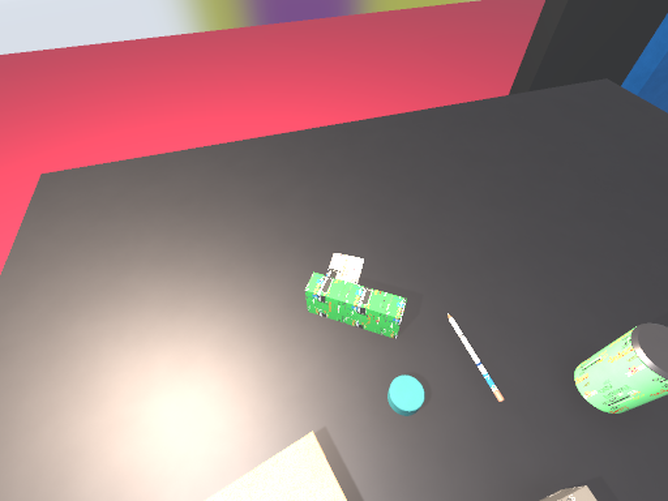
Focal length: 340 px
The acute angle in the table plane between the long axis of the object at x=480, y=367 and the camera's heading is 18 degrees.
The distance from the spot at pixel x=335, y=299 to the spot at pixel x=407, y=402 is 15.6 cm.
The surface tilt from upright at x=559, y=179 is 90 degrees.
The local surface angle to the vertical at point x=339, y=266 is 90 degrees.
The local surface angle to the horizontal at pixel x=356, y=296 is 1 degree.
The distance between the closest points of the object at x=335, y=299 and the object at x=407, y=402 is 5.9 cm.
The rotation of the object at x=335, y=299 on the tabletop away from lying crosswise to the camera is 19 degrees.
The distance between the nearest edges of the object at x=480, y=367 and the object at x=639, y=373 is 10.0 cm.
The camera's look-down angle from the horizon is 51 degrees.
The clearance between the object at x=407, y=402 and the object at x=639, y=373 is 20.4 cm.
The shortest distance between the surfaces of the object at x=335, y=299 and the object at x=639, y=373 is 23.6 cm.
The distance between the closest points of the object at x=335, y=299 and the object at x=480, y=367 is 7.1 cm.
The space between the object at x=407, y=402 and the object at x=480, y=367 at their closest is 9.0 cm.
